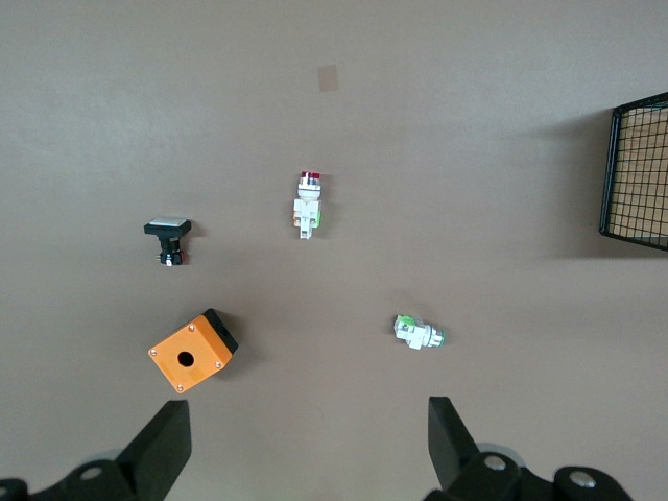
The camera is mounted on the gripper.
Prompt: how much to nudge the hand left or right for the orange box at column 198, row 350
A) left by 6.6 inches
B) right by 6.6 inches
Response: A

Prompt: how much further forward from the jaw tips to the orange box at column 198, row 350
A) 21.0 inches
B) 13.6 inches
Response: B

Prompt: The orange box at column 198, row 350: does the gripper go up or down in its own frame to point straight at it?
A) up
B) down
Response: B

